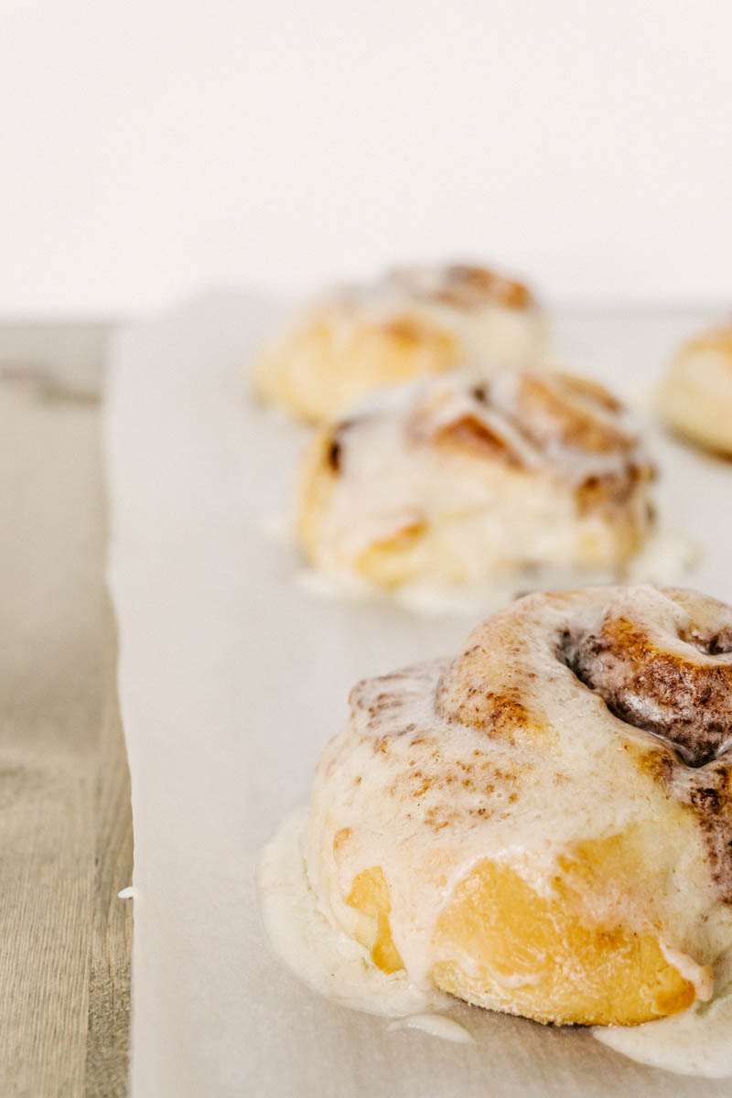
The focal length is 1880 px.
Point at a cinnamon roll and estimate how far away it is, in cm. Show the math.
Pixel: (477, 483)
Opposite edges: (302, 500), (651, 467)
Span in pixels = √((651 - 302)² + (500 - 467)²) = 351 px
Actual span ≈ 9.0 cm
Depth = focal length × actual span / span in pixels = 1880 × 9.0 / 351 = 48.2 cm
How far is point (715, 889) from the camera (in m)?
0.343
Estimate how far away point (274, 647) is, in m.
0.446
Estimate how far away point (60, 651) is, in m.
0.447
